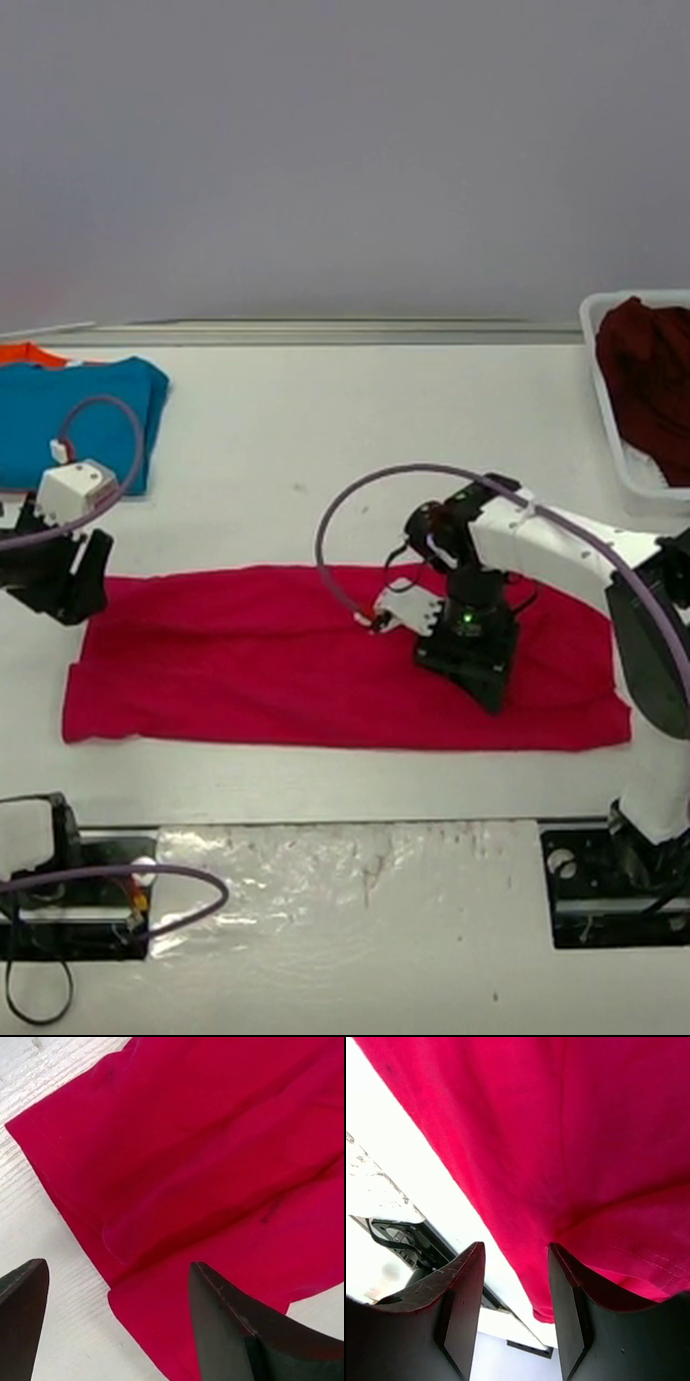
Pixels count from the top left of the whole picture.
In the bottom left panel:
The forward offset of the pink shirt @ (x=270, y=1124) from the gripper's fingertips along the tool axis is 4.7 in.
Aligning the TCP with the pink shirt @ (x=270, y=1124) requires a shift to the right.
